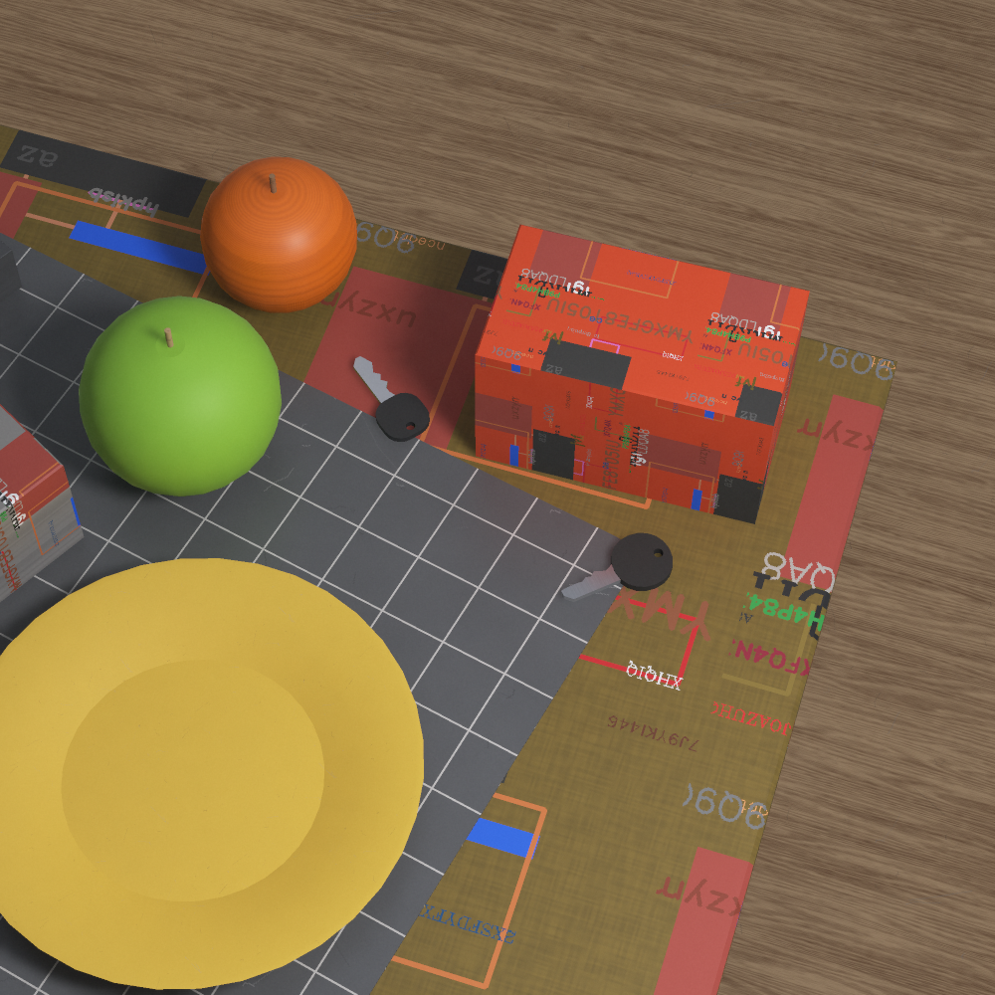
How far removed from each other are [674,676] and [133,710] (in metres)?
0.21

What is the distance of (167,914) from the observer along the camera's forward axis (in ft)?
3.00

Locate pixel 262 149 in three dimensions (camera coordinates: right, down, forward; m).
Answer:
(-0.213, -0.315, 2.215)

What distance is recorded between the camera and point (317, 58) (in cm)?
226.9

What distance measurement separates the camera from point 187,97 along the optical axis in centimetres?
224.5

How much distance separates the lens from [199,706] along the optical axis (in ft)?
3.15

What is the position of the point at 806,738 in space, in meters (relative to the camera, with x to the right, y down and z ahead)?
(0.243, 0.190, 1.921)

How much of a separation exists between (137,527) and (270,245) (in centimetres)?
12.9

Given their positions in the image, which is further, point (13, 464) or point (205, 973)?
point (13, 464)

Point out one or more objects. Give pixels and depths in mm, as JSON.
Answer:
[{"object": "box", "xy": [636, 372], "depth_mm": 953}]

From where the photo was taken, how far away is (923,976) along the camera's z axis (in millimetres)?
1823

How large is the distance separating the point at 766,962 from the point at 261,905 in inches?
38.56

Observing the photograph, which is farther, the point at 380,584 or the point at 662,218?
the point at 662,218

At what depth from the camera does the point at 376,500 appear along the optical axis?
1013mm

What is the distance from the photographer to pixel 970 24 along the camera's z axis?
7.526ft

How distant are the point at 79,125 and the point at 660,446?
136.5cm

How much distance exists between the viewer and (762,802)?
946 mm

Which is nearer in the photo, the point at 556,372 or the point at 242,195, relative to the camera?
the point at 556,372
